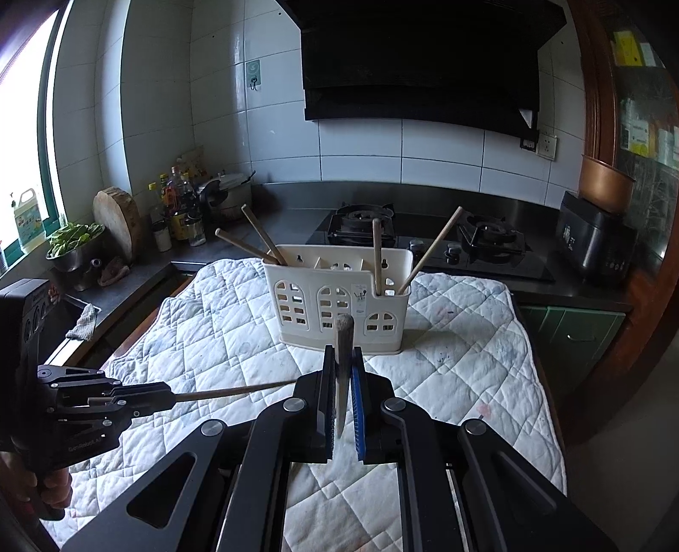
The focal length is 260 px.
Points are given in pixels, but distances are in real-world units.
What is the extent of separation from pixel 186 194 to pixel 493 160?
1178 mm

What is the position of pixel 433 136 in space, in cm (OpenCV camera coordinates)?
(35.9, -54.2, 86.7)

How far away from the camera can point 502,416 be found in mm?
259

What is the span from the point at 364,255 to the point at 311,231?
1.777 ft

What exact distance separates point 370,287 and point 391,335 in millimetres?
90

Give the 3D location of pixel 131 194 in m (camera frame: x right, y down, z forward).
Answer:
(-0.819, -0.333, 0.762)

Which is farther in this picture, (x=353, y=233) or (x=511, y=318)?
(x=353, y=233)

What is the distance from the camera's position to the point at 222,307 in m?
0.490

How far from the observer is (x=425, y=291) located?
51.0 cm

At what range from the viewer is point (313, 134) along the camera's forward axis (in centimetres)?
96.6

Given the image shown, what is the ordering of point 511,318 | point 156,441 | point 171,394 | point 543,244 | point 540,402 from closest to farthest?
point 171,394
point 156,441
point 540,402
point 511,318
point 543,244

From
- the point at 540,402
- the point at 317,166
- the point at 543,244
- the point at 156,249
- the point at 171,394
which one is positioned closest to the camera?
the point at 171,394

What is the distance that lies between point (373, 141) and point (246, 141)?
0.561m

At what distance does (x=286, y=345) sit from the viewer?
1.322 feet

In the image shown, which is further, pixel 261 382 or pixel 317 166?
pixel 317 166

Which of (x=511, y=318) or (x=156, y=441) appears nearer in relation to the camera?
(x=156, y=441)

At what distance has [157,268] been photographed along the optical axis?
0.714m

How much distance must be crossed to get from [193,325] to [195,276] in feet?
0.713

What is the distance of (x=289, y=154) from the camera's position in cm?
103.1

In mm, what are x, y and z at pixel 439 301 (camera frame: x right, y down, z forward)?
(192, 47, 481)

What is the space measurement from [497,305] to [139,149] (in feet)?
4.249

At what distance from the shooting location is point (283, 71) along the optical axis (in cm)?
83.3

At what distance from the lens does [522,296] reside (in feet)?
1.788
